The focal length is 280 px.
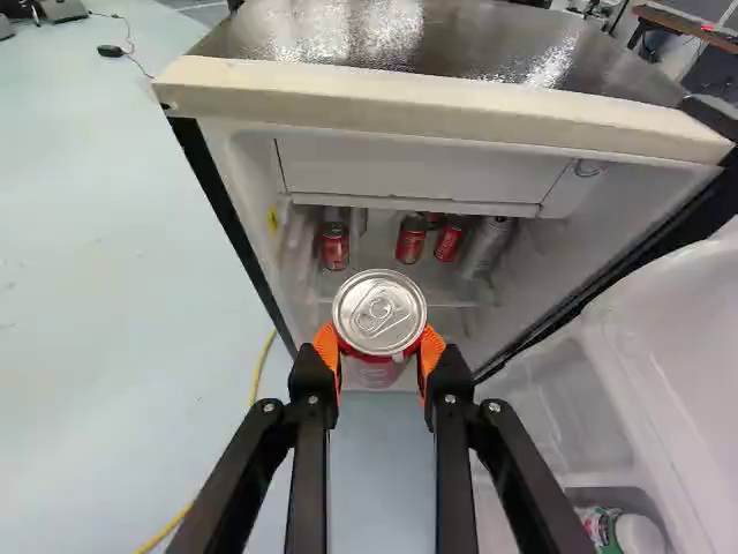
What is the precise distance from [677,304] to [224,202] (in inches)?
16.31

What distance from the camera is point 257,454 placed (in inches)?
4.19

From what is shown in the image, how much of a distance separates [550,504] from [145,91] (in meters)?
2.657

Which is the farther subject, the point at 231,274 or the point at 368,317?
the point at 231,274

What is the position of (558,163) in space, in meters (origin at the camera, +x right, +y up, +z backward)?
(0.199, 0.139, -0.305)

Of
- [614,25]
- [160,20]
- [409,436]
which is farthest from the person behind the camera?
[160,20]

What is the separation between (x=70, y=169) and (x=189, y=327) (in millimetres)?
1174

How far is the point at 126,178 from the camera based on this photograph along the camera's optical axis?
4.153 ft

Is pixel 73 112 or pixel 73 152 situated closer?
pixel 73 152

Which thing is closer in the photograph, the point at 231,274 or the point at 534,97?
the point at 534,97

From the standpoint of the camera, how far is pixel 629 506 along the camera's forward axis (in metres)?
0.263

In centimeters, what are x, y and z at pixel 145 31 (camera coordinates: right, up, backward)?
(-211.9, 232.3, -237.9)

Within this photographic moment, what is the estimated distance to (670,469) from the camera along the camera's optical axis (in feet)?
0.733

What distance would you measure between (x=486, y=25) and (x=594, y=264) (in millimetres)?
311

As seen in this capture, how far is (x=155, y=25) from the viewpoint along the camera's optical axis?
2.483 metres

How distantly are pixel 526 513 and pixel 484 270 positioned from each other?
1.753 feet

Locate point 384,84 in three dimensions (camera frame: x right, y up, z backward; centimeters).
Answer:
(0.3, 14.4, -19.4)

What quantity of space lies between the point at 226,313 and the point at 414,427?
0.709 meters

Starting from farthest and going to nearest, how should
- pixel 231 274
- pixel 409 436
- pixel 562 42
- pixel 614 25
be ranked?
pixel 614 25 > pixel 231 274 > pixel 409 436 > pixel 562 42

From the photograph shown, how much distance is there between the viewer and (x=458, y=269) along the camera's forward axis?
620 mm

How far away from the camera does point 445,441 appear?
109 mm

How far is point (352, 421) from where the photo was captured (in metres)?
0.785

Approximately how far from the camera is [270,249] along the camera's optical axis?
1.078ft
